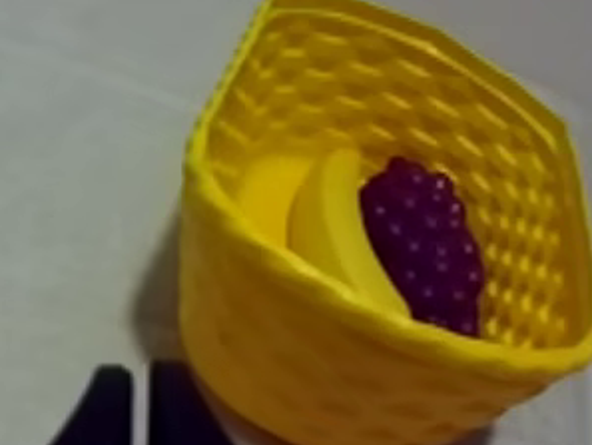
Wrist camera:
Q1. Range to point x=60, y=114, in inches? Round it. Return JSON.
A1. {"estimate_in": 16}

Q2. Measure how far point x=60, y=114 and point x=495, y=252 are from each other. In inches, please. Round it. Return JSON.
A2. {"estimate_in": 10}

Q3. Which one is deeper in the image, point x=254, y=398 or point x=355, y=100? Return JSON.
A3. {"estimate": "point x=355, y=100"}

Q4. checking depth order, point x=487, y=100 or point x=44, y=296 nearer the camera? Return JSON.
A4. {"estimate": "point x=44, y=296"}

Q5. Give the depth of point x=495, y=252 relative to the camera. In inches, please. Round it. Return JSON.
A5. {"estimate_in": 16}

